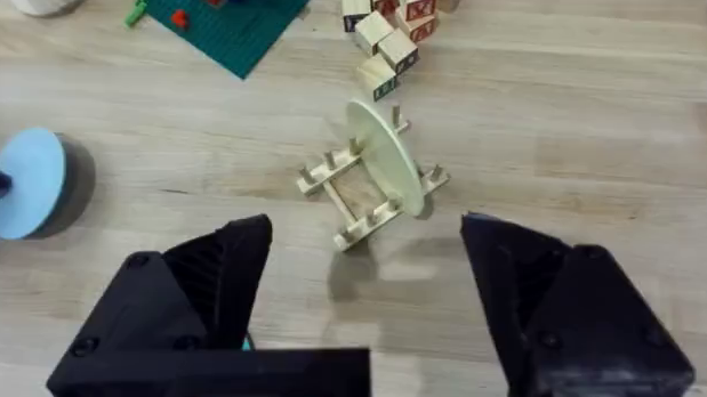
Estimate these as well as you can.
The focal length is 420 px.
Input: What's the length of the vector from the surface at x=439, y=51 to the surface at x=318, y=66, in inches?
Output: That's roughly 5.2 in.
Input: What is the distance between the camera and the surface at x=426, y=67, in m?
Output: 0.443 m or so.
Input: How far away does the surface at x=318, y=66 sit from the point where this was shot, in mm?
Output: Roughly 452 mm from the viewpoint.
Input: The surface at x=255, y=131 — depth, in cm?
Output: Around 44.2 cm.
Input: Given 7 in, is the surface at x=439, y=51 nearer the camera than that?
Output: no
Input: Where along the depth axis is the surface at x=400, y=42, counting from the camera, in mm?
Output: Somewhere near 417 mm.
